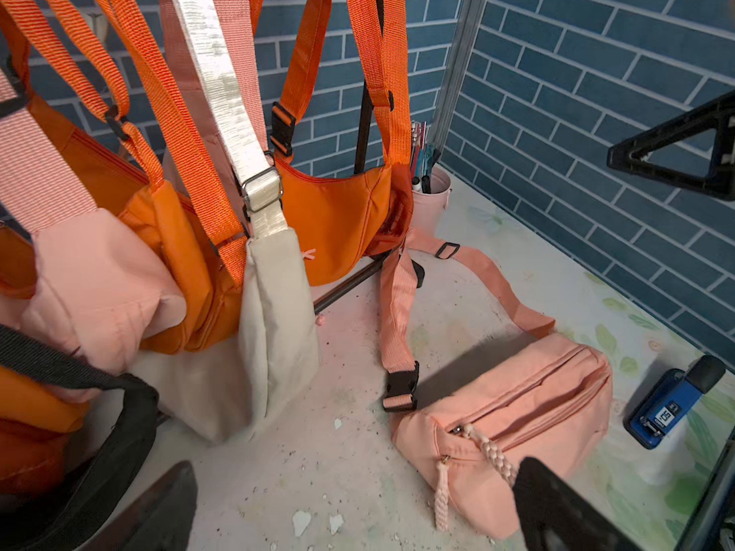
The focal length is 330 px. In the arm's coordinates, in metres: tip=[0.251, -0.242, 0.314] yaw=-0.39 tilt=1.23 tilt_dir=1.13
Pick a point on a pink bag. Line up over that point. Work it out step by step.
Pink bag: at (508, 419)
Spot straight below the gripper: below the picture
Gap right in the picture ≈ 0.193 m
Gap up in the picture ≈ 0.110 m
Picture right, in the arm's axes = (cos(yaw), sin(yaw)) = (cos(-0.39), sin(-0.39)) = (0.925, -0.380)
Picture up, in the arm's axes = (-sin(yaw), cos(yaw)) = (0.380, 0.925)
Move = gap right * picture right + gap up * picture up = 0.193 * (0.925, -0.380) + 0.110 * (0.380, 0.925) = (0.220, 0.028) m
Target = tip + move = (0.251, -0.242) + (0.220, 0.028) = (0.471, -0.214) m
Length of the move = sqrt(0.220^2 + 0.028^2) = 0.222 m
Lined up before moving (within 0.02 m)? 0.222 >= 0.02, so no
